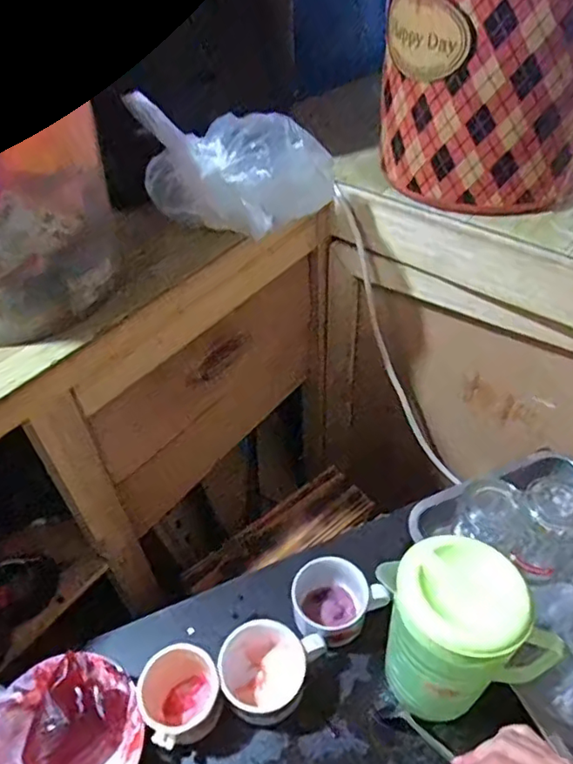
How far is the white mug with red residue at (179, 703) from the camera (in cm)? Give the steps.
Edge pixels: (171, 645), (171, 750)
Actual span ~ 10.6 cm
Span in the image = 750 - 645 = 105 px
Focal length ~ 570 px
Depth = focal length * actual span / span in the image = 570 * 10.6 / 105 = 57.5 cm
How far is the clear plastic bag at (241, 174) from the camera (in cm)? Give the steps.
Edge pixels: (122, 98), (333, 198)
Actual span ~ 26.4 cm
Span in the image = sqrt((333 - 122)**2 + (198 - 98)**2) = 233 px
Depth = focal length * actual span / span in the image = 570 * 26.4 / 233 = 64.6 cm
